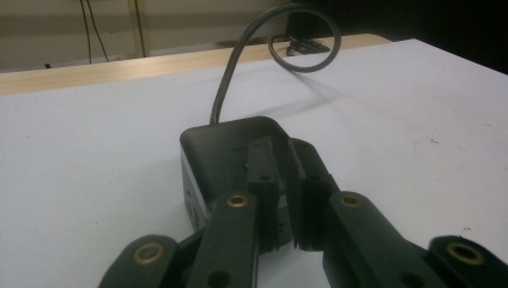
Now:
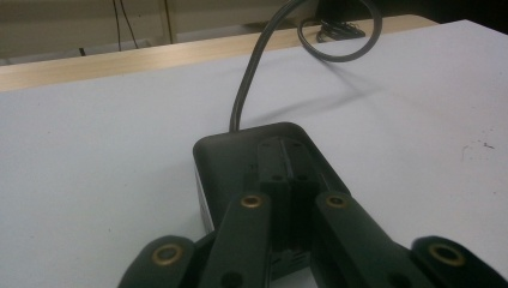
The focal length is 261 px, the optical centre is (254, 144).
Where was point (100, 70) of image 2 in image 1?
[77, 80]
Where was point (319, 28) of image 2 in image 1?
[288, 44]
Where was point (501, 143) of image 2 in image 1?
[444, 139]
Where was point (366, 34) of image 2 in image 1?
[330, 49]
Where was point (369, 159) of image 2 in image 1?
[335, 154]
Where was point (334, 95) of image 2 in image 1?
[303, 101]
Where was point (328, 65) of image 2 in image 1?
[297, 75]
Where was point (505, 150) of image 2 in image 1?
[447, 144]
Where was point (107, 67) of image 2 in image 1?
[84, 78]
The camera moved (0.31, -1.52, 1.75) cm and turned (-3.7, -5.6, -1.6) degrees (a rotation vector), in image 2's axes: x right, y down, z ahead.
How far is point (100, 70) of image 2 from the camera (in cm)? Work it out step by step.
Match in image 1: (77, 80)
Lens distortion: small
Corrected for the turn = (77, 80) rotated by (3.7, 5.6, 1.6) degrees = (111, 62)
Parallax in x = 111 − 100 = 11 px
Pixels from centre = 111 − 254 = -143 px
Depth = (focal length × move right − pixels from centre × move ahead) / parallax = (261 × 0.31 − (-143) × 1.75) / 11 = (80.91 − (-250.25)) / 11 = 331.16 / 11 = 30.1 cm
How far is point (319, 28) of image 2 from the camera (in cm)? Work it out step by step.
Match in image 1: (288, 44)
Lens distortion: small
Corrected for the turn = (288, 44) rotated by (3.7, 5.6, 1.6) degrees = (319, 23)
Parallax in y = 23 − 28 = -5 px, too small to triangulate
Depth by eye ≈ 40.1 cm
